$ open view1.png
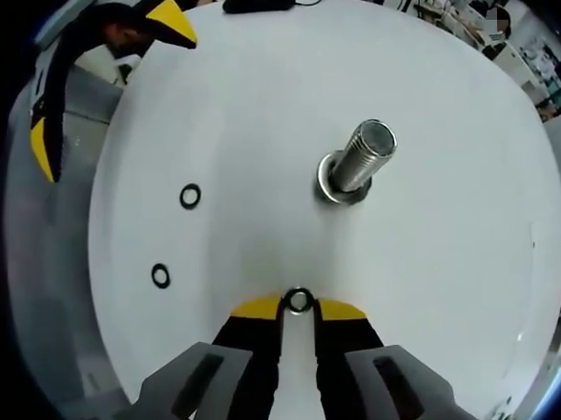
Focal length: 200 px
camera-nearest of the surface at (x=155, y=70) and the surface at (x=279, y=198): the surface at (x=279, y=198)
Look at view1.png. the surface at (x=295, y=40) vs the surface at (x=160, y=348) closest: the surface at (x=160, y=348)
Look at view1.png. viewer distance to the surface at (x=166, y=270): 0.129m
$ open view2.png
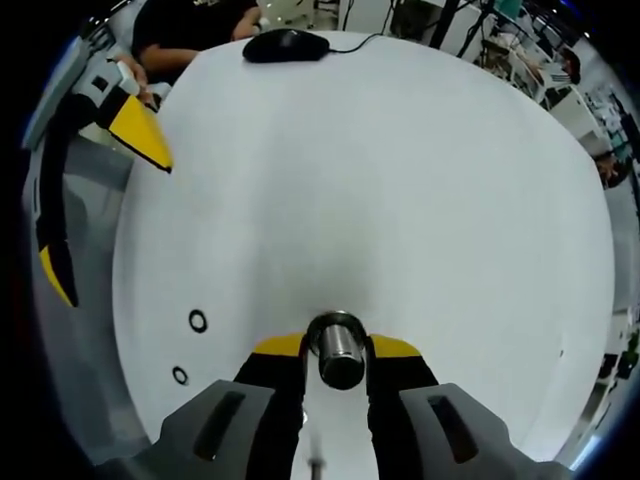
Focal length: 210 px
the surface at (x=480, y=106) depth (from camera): 0.177m
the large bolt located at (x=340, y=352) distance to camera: 0.079m
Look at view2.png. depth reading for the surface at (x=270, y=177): 0.155m
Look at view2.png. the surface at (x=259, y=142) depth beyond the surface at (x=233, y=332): 0.025m
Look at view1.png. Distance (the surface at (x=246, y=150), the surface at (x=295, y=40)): 0.155m
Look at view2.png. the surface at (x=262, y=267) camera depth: 0.143m
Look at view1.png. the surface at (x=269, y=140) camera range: 0.143m
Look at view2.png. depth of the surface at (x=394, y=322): 0.138m
